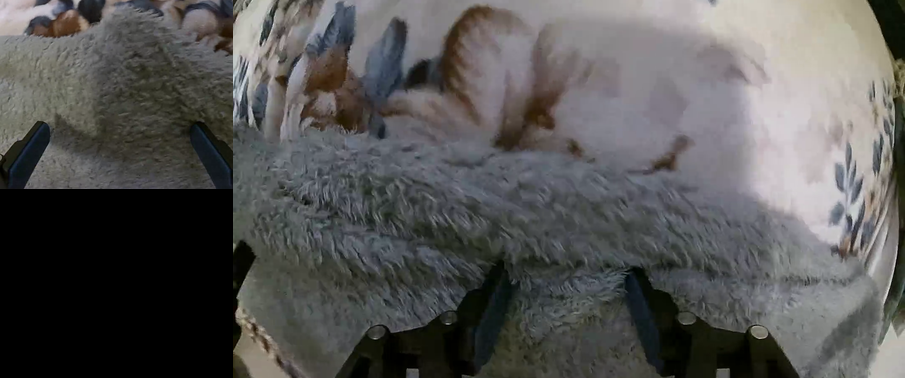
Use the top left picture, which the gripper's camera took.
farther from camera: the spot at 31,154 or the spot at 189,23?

the spot at 189,23

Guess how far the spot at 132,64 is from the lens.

4.8 inches

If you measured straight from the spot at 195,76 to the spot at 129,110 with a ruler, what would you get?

2.3 inches

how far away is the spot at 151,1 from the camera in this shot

5.8 inches

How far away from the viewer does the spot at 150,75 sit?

4.8 inches

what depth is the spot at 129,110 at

4.9 inches

